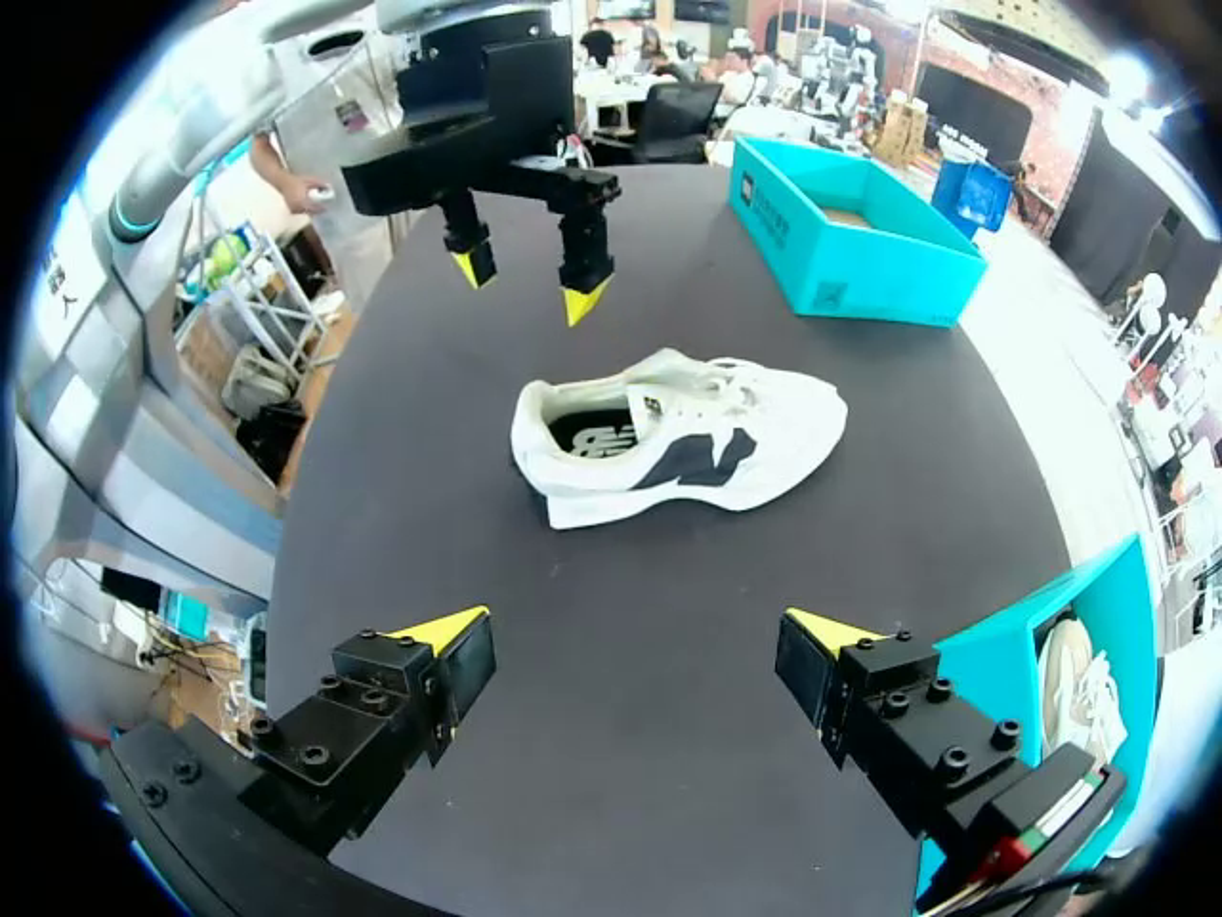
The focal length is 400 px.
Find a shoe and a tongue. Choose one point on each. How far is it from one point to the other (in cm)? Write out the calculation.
Shoe: pixel (728, 434), depth ~ 28.8 cm
Tongue: pixel (646, 400), depth ~ 28.0 cm
Offset across the image ~ 6.4 cm
Depth offset = 28.8 - 28.0 = 0.8 cm
Distance = sqrt(offset across the image**2 + depth offset**2) = sqrt(6.4**2 + 0.8**2) = 6.4 cm
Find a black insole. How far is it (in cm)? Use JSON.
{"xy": [596, 434], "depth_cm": 32.5}
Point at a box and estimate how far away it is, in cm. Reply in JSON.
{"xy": [905, 266], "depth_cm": 37.3}
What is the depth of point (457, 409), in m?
0.399
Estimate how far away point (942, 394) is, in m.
0.401
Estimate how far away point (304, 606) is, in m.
0.291
